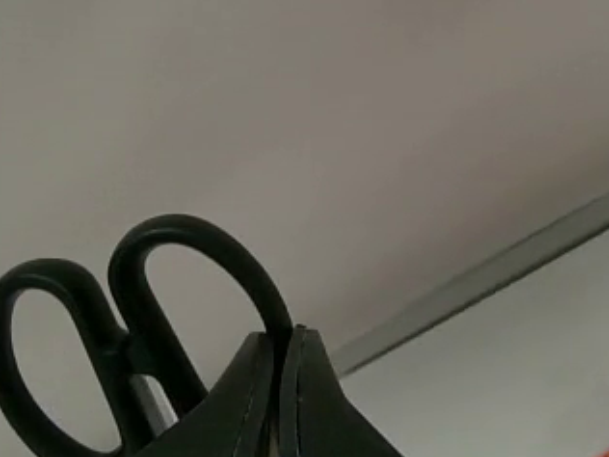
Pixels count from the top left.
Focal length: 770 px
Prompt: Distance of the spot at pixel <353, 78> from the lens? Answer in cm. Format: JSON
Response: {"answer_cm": 40.2}

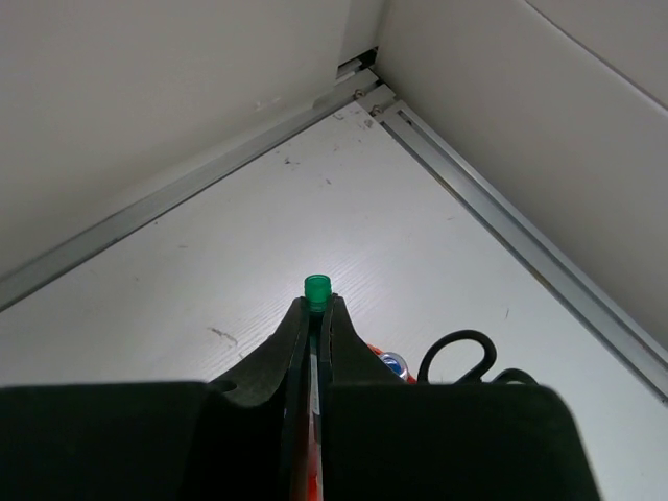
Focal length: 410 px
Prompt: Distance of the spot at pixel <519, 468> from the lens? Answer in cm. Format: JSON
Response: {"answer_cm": 2.9}

